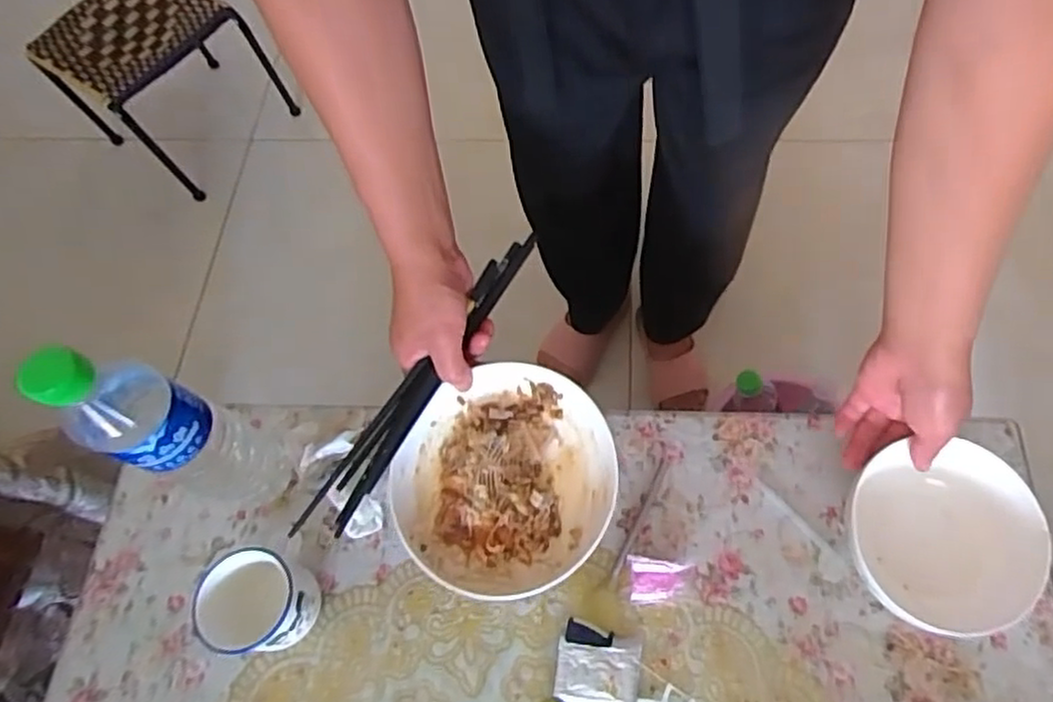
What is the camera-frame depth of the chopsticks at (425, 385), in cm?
53.3
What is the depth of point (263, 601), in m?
0.485
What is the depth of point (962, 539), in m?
0.494
